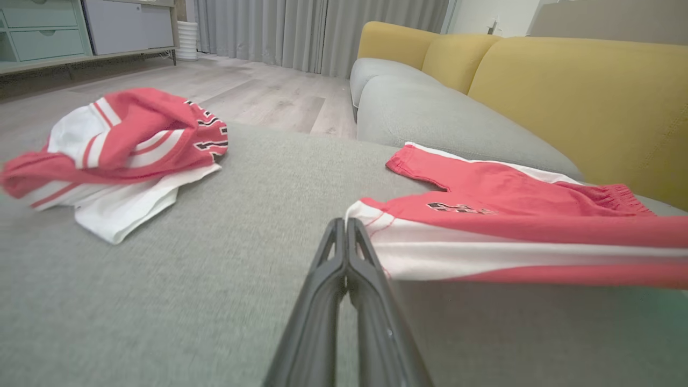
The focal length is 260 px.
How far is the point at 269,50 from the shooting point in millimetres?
3286

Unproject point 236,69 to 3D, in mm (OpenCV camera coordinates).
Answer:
(-1139, -1427, 2717)

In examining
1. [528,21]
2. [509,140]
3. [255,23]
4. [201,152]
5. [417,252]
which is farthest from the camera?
[255,23]

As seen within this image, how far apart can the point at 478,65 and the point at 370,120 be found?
41.42 inches

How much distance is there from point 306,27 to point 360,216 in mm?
3751

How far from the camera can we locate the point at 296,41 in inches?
126.83

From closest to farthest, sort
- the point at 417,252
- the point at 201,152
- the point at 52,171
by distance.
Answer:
the point at 417,252 → the point at 52,171 → the point at 201,152

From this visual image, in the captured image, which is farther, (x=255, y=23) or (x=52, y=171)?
(x=255, y=23)

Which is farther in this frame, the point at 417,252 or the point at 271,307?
the point at 271,307

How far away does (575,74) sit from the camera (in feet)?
2.644

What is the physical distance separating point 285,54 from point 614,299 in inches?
150.03

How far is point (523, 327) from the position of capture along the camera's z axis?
177 millimetres

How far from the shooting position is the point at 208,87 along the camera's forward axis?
1964mm

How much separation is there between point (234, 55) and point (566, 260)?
13.308 ft

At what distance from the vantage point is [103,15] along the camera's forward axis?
61.20 inches

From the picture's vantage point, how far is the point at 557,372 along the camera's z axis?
157mm

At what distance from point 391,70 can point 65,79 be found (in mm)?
2107

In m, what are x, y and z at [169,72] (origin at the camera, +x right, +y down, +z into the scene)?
(-1.478, -1.126, 2.158)

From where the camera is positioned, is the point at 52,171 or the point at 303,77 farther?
the point at 303,77

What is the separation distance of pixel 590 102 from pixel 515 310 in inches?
35.38

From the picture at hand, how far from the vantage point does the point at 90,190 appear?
20.5 centimetres

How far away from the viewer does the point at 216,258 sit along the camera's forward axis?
0.184m

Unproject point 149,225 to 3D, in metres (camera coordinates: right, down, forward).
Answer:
(-0.151, 0.015, 0.198)
